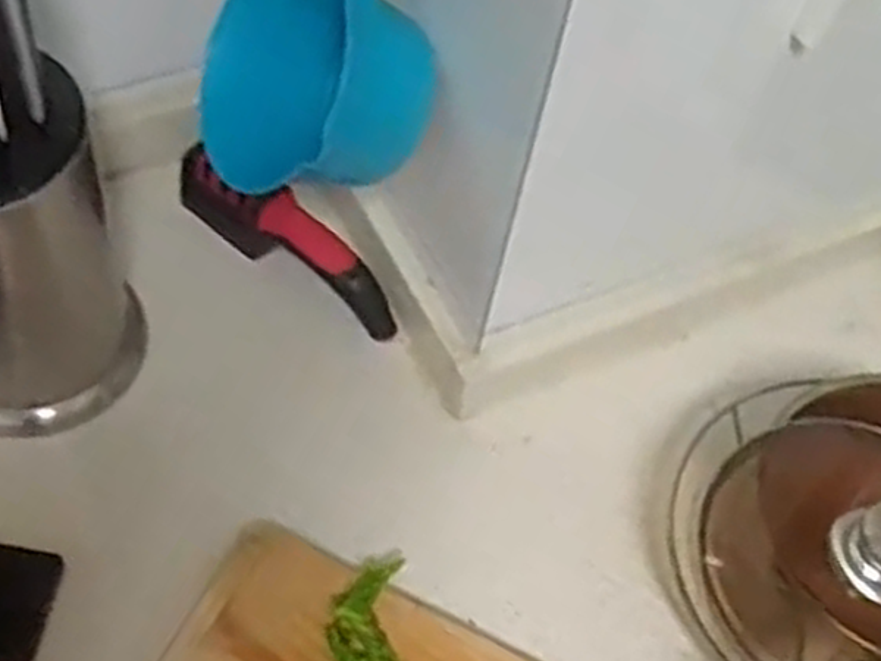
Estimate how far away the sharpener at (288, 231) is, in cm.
84.9
